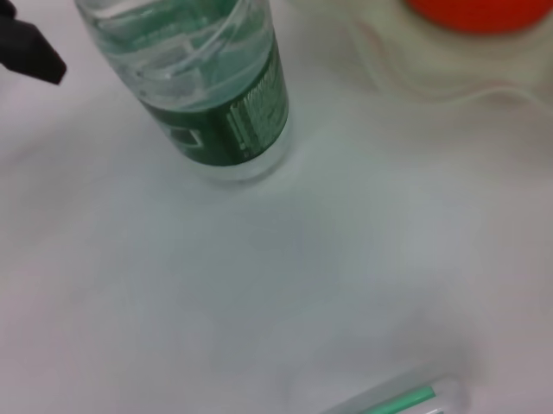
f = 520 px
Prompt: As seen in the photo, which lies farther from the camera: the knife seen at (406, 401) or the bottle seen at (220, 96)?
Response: It would be the knife.

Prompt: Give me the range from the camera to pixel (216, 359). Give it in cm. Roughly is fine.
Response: 24 cm or so.

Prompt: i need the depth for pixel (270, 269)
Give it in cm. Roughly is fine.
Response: Roughly 25 cm.

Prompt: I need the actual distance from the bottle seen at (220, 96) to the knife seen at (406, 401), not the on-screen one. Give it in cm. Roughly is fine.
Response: Just about 15 cm.

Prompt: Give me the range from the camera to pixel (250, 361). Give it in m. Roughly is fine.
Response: Maybe 0.23 m.

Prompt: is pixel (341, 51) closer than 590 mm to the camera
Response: Yes.

